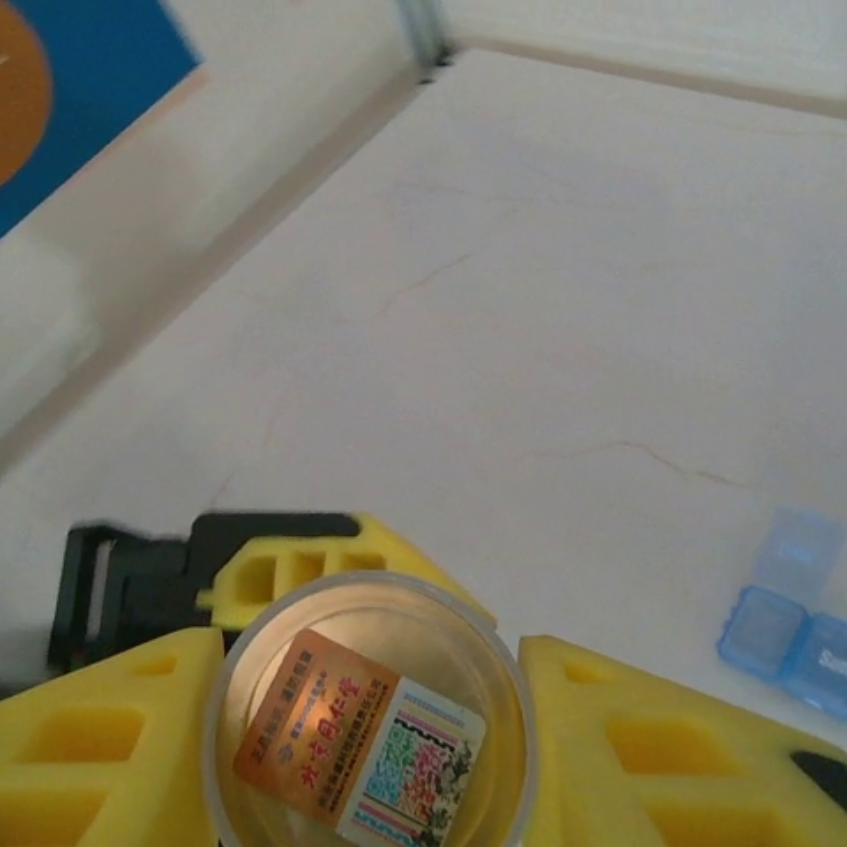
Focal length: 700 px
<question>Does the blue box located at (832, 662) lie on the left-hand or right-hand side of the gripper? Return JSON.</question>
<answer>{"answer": "right"}</answer>
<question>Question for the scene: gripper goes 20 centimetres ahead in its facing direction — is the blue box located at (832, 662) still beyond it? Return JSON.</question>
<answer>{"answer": false}</answer>
